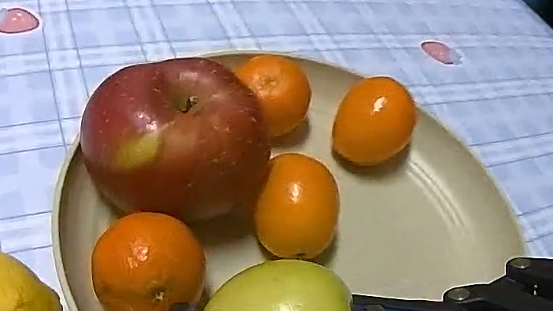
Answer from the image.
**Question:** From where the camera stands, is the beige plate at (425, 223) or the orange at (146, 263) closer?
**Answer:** I'd say the orange.

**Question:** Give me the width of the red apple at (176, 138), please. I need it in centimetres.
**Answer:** The red apple at (176, 138): about 6.4 centimetres.

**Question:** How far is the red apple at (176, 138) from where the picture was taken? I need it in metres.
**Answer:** Roughly 0.186 metres.

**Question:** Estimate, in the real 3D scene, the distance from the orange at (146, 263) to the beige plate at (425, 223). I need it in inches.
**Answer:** Roughly 5.3 inches.

